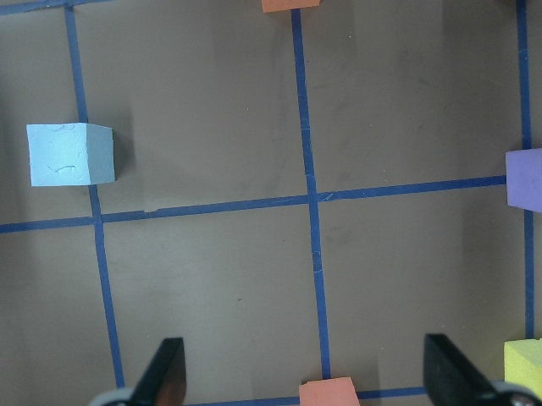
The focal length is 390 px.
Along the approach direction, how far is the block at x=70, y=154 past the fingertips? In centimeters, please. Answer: Roughly 23 cm
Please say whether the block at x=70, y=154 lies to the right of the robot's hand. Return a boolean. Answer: False
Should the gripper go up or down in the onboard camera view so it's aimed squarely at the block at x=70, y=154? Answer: Up
